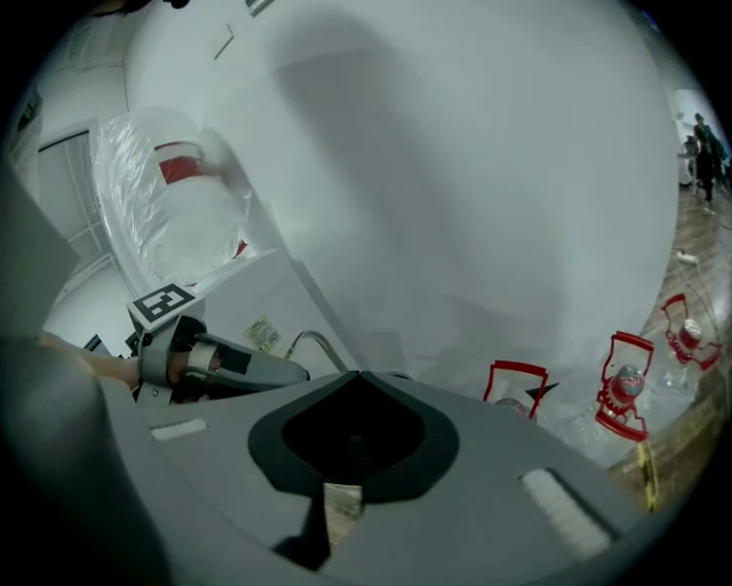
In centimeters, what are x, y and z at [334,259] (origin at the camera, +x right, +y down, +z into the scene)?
(-7.1, -7.1, 37.4)

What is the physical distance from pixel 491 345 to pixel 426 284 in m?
0.250

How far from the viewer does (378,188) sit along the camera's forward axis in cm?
26.6

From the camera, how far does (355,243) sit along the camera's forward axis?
0.338 meters

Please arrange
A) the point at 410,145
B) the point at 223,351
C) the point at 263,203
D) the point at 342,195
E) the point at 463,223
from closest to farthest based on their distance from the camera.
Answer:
the point at 223,351 < the point at 410,145 < the point at 463,223 < the point at 342,195 < the point at 263,203

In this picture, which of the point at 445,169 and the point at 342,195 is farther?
the point at 342,195

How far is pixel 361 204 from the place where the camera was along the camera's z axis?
0.290 meters

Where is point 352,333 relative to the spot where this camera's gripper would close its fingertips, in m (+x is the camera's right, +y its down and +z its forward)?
(-0.035, 0.073, 0.399)

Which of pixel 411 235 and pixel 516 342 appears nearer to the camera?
pixel 411 235

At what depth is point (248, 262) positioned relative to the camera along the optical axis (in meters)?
0.300

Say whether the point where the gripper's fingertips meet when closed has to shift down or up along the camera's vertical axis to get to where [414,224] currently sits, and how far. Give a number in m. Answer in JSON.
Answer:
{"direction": "up", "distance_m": 0.168}

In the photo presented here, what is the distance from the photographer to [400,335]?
45.1cm

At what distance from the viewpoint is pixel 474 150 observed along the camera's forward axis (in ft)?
0.619

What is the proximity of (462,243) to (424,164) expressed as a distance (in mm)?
145

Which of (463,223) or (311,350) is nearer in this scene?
(463,223)

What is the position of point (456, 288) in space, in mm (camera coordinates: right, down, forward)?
(182, -5, 326)

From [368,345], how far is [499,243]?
427mm

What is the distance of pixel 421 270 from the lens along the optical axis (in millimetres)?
329

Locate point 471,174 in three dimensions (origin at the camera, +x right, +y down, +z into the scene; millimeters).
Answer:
(159, -177, 210)

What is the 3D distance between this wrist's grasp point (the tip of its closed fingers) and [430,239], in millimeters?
262

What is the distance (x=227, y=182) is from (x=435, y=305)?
1.863 ft

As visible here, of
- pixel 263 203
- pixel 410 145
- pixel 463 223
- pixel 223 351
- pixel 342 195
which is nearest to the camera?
pixel 223 351

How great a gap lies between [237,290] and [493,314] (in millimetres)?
514

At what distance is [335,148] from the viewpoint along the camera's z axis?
0.243 metres

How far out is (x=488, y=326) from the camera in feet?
1.149

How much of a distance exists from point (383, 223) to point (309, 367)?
1.162 feet

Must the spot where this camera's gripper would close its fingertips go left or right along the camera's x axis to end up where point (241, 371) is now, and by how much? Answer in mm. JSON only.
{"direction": "left", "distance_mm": 90}
